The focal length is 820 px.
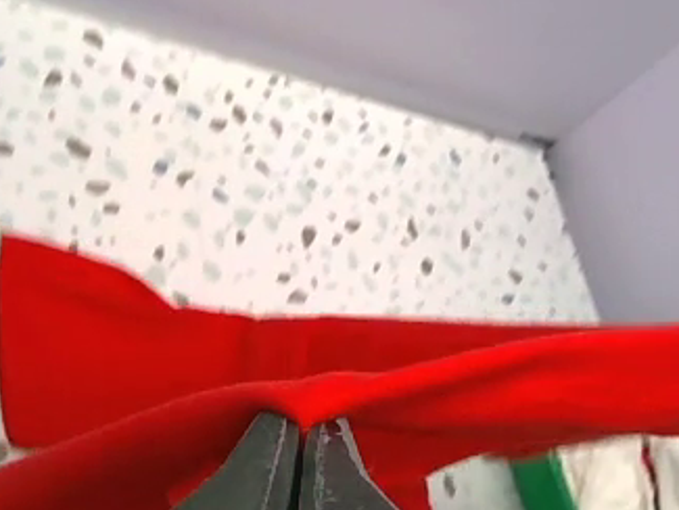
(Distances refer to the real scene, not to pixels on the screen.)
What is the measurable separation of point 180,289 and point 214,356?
71 mm

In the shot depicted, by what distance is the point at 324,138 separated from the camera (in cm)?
84.1

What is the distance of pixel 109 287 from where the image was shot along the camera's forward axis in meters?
0.598

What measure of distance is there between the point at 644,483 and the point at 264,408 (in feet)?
2.404

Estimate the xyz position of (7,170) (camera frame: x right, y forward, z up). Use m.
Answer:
(-0.252, 0.620, 0.064)

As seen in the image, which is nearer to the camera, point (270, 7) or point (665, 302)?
point (270, 7)

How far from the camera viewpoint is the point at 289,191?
2.544 ft

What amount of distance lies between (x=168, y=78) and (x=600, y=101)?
575mm

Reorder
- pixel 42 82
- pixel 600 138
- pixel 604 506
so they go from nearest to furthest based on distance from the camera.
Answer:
pixel 42 82
pixel 604 506
pixel 600 138

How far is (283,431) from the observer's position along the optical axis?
12.5cm

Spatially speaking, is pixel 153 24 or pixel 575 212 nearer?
pixel 153 24

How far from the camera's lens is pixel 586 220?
1056 millimetres

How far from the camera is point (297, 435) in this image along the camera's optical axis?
12.5cm

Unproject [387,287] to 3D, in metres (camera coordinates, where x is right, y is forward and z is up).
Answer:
(0.046, 0.785, -0.032)

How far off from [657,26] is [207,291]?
0.623 m

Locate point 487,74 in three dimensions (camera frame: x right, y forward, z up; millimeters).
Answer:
(174, 964, 212)

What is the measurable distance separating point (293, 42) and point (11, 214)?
14.75 inches

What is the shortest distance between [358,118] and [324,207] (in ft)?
0.486

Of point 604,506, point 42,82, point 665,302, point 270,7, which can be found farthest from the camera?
point 665,302

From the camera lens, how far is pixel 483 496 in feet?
2.359

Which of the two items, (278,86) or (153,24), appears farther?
(278,86)

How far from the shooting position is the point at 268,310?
0.691 meters

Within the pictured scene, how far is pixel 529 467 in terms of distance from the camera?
732 mm
